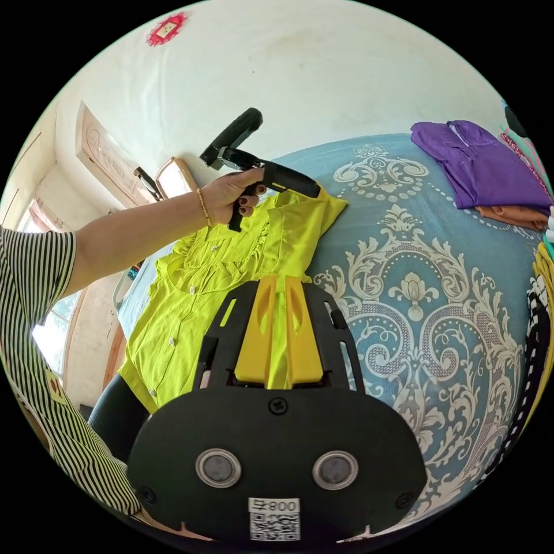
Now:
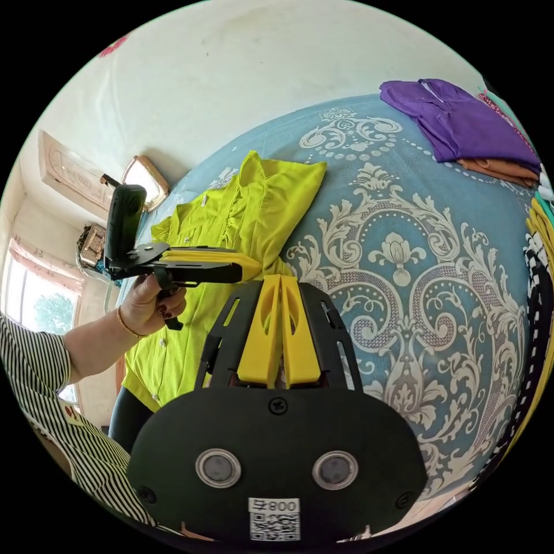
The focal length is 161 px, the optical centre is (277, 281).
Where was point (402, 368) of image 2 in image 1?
[407, 394]
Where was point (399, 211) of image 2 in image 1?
[419, 253]
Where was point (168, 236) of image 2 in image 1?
[194, 241]
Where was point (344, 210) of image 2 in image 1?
[370, 247]
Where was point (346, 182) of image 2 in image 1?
[374, 221]
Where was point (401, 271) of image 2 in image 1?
[416, 307]
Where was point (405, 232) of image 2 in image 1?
[423, 273]
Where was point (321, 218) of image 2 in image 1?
[349, 251]
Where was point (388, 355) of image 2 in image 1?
[396, 381]
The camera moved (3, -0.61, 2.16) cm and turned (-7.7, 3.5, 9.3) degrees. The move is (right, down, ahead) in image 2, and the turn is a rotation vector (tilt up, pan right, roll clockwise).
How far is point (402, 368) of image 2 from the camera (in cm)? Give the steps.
Same point in image 1: (407, 394)
Lens distortion: too large to triangulate
Depth ≈ 14.0 cm
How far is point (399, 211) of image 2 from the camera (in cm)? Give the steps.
Same point in image 1: (419, 253)
Lens distortion: too large to triangulate
Depth ≈ 19.7 cm
